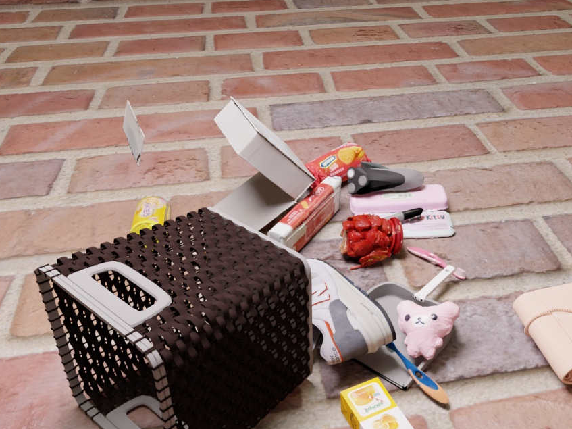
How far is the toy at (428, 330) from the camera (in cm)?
93.4
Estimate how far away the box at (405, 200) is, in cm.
125.4
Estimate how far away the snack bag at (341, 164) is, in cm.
136.6
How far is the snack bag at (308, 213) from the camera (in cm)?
119.4
